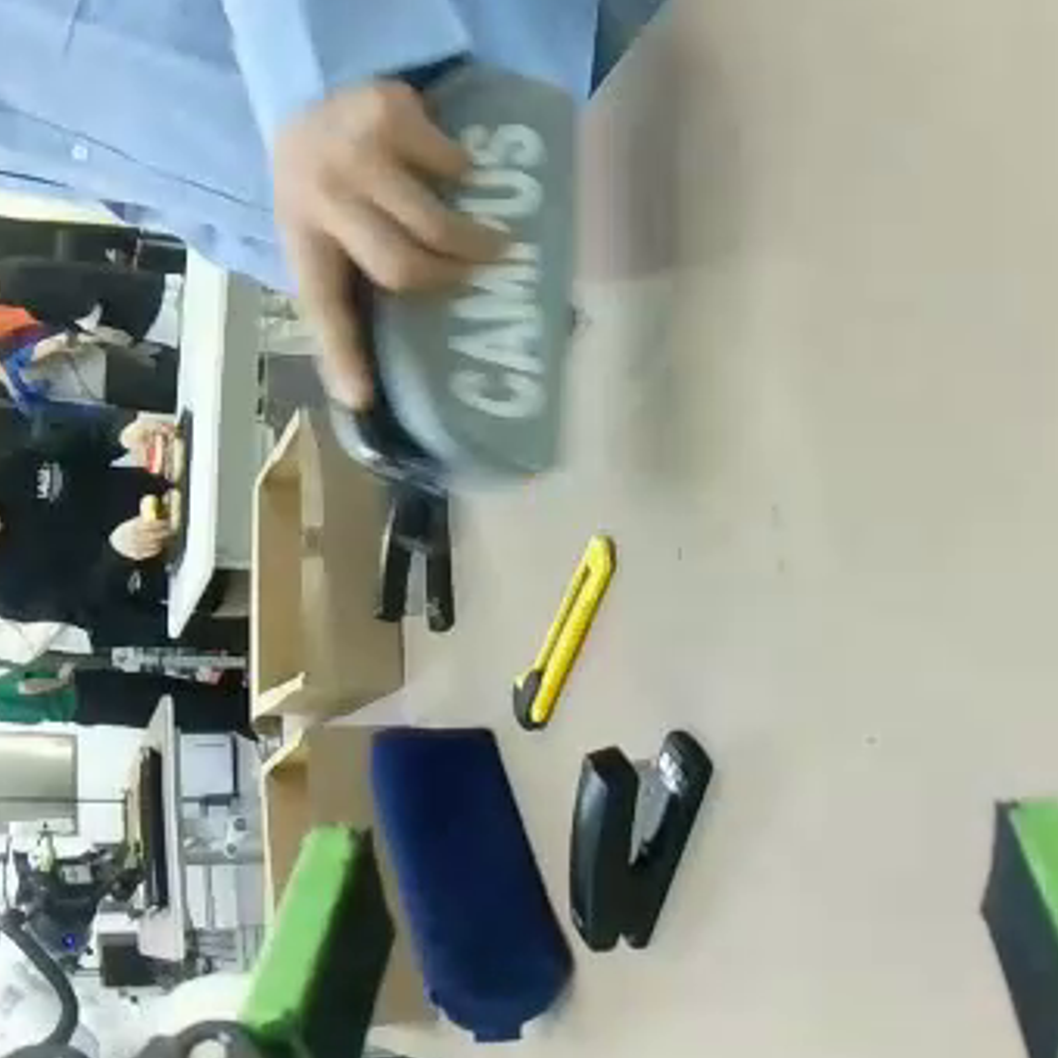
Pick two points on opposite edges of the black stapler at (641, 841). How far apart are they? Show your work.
Actual size ~ 5.4 cm
Opposite edges: (573, 817), (679, 855)
Apparent size = sqrt((679 - 573)**2 + (855 - 817)**2) = 113 px
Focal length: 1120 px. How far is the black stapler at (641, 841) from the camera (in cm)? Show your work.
Distance from the camera = focal length * actual size / apparent size = 1120 * 5.4 / 113 = 53.5 cm
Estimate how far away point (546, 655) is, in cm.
65.1
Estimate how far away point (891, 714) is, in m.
0.41
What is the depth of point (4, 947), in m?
1.04
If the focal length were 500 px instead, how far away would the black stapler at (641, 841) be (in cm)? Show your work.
Distance from the camera = focal length * actual size / apparent size = 500 * 5.4 / 113 = 23.9 cm
